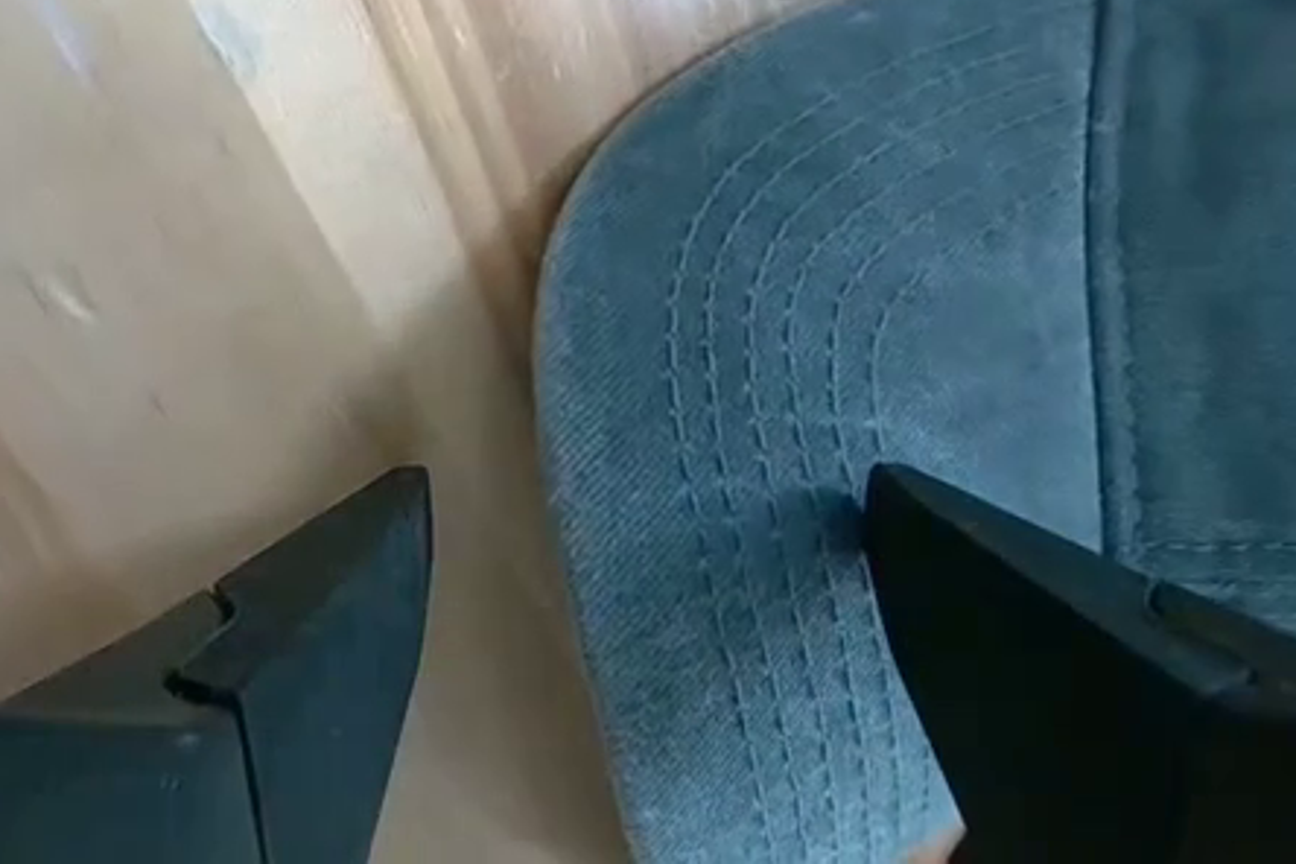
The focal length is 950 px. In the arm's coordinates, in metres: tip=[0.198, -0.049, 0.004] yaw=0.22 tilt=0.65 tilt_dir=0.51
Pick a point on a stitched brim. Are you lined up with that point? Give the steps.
Stitched brim: pixel (792, 340)
Spot straight below the gripper: (637, 489)
Offset right in the picture: about 0.021 m
Offset up in the picture: about 0.017 m
Picture right, in the arm's axes = (cos(yaw), sin(yaw)) = (cos(0.22), sin(0.22)) = (0.976, 0.218)
Picture up, in the arm's axes = (-sin(yaw), cos(yaw)) = (-0.218, 0.976)
Move = offset right * picture right + offset up * picture up = 0.021 * (0.976, 0.218) + 0.017 * (-0.218, 0.976) = (0.017, 0.021) m
Target = tip + move = (0.198, -0.049) + (0.017, 0.021) = (0.215, -0.028) m
Distance to move = sqrt(0.017^2 + 0.021^2) = 0.027 m
Lined up (within 0.02 m)? 0.027 >= 0.02, so no
